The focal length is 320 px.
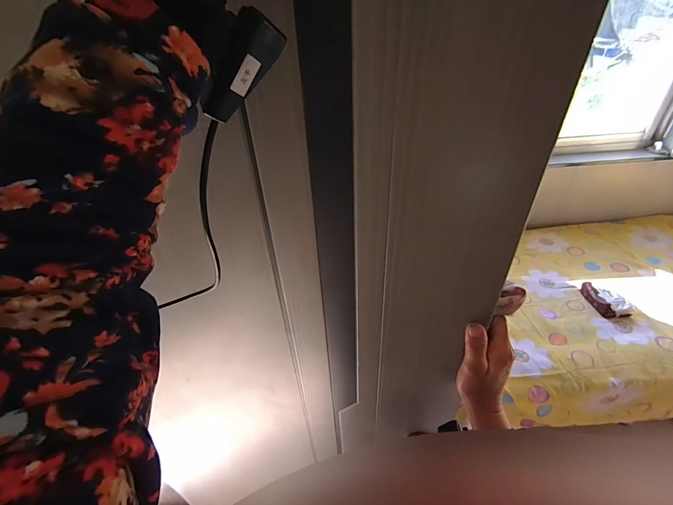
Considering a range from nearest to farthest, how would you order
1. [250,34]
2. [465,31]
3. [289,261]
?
[250,34] → [465,31] → [289,261]

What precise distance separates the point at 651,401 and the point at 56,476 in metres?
1.610

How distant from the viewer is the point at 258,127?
0.285m

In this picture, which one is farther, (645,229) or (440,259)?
(645,229)

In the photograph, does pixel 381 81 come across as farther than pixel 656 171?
No

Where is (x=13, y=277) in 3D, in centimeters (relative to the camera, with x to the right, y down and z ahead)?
(-14.1, 1.1, 14.1)

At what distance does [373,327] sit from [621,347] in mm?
1255

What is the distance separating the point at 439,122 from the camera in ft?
0.847

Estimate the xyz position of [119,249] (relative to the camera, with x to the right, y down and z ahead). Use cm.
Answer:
(-11.4, -0.2, 16.9)

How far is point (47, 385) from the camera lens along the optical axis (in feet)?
0.460

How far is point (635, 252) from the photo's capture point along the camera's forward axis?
1563mm

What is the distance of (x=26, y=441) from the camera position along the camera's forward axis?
0.414 ft

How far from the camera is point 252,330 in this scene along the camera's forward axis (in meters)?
0.475

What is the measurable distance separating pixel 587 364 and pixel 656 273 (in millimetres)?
760

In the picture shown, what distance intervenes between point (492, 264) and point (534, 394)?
3.355 ft

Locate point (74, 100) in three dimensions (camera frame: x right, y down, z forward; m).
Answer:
(-0.115, -0.067, 0.142)

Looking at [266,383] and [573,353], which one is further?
[573,353]

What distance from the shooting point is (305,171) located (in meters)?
0.303

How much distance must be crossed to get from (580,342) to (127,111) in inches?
59.52

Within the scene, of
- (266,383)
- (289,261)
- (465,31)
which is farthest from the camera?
(266,383)

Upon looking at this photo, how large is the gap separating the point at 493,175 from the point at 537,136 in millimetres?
41

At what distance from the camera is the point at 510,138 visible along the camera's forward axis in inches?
9.96

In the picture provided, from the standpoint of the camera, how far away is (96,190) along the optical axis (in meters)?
0.154
